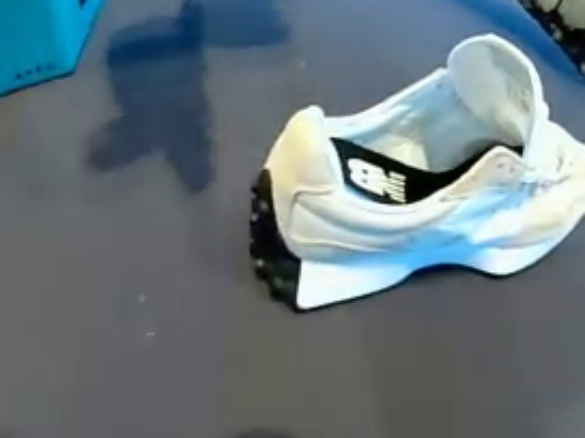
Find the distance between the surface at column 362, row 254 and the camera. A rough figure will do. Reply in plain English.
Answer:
That's 0.27 m.
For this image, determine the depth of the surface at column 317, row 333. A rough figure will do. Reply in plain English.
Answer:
It's about 0.29 m away.
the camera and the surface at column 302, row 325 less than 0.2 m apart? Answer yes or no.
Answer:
No
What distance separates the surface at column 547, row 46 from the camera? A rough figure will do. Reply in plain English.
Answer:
About 0.57 m from the camera.
